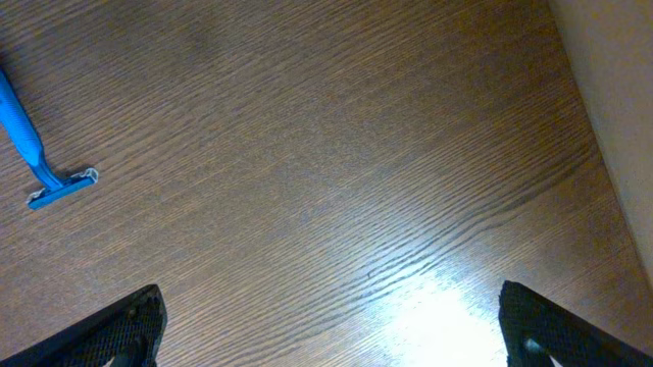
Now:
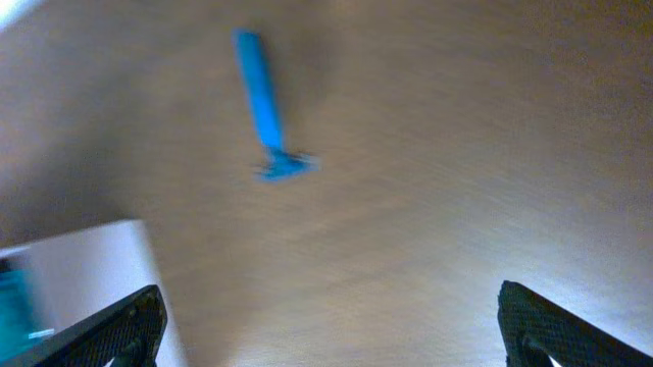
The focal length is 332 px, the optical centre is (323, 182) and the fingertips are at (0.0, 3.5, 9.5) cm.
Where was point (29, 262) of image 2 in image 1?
out of view
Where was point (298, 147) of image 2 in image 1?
[70, 160]
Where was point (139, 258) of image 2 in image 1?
out of view
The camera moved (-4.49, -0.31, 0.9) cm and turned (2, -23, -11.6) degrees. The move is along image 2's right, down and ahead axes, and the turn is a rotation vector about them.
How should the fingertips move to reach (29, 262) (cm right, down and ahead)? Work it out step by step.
In image 1: out of view, so can't triangulate
Depth ≈ 21.5 cm
Right of the camera ≈ -19.3 cm
Down from the camera ≈ 5.2 cm
From the fingertips = (right, down, depth) - fingertips = (-19.3, 5.2, 21.5) - (0.0, 3.5, 9.5) = (-19.3, 1.7, 12.0) cm
Between the fingers? no
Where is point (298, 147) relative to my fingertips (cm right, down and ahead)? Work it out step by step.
In image 1: (70, 160)
Lens distortion: small
With the camera's turn undone = (70, 160) rotated by (-2, 23, 11.6) degrees = (244, 145)
Shift in x = 244 - 298 = -54 px
Pixels from centre = 244 - 323 = -79 px
Depth = (focal length * move right - pixels from centre * move ahead) / shift = (332 * (-4.49) - (-79) * 0.9) / (-54) = (-1490.68 - (-71.1)) / (-54) = -1419.58 / (-54) = 26.3 cm
Right of the camera = (x - centre x) * depth / focal length = (298 - 323) * 26.3 / 332 = -2.0 cm
Down from the camera = (y - centre y) * depth / focal length = (147 - 182) * 26.3 / 332 = -2.8 cm
From the fingertips = (right, down, depth) - fingertips = (-2.0, -2.8, 26.3) - (0.0, 3.5, 9.5) = (-2.0, -6.3, 16.8) cm
Between the fingers? no
